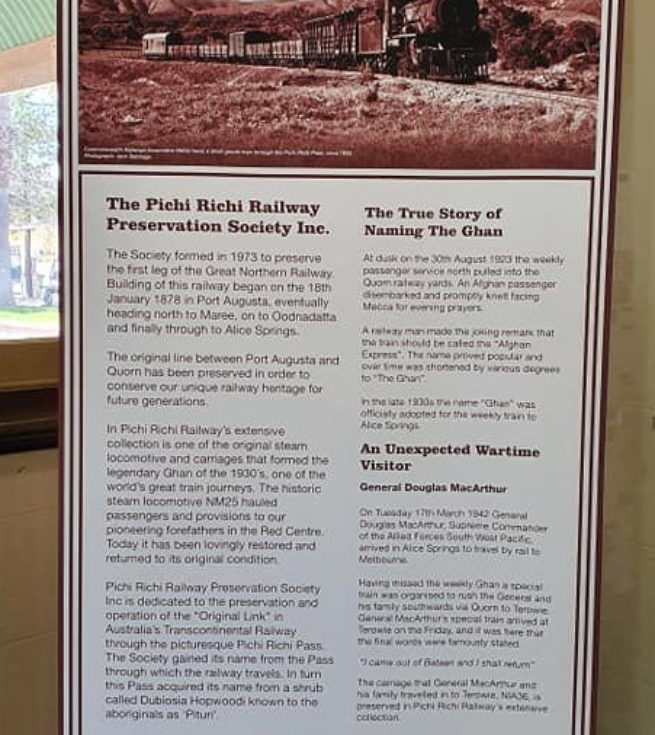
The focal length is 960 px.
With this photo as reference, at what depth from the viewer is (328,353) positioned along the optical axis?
1.42 m

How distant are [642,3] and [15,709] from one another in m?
1.94

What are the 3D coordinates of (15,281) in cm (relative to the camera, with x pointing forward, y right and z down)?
(216, -70, -19)

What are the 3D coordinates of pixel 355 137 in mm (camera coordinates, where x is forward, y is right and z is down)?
(1388, 40, -334)

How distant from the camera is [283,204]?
1399 millimetres

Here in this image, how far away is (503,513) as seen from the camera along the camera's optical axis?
1424 mm

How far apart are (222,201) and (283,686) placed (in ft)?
2.41

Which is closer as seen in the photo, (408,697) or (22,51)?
(408,697)

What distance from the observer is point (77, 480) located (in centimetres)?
144

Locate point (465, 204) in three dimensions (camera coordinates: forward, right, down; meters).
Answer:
(1.39, 0.20, -0.24)

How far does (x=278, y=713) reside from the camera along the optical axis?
1450 mm

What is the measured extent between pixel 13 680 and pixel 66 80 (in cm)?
136

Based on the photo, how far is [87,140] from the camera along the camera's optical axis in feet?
4.60

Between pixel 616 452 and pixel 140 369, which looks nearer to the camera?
pixel 140 369

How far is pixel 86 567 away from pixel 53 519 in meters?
0.75

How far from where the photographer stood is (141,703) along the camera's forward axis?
145 cm

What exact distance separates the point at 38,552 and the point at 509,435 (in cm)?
120

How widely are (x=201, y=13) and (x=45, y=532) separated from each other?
1.24 metres

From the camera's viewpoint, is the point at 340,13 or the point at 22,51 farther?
the point at 22,51

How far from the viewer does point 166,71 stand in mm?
1388

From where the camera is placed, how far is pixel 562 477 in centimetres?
142
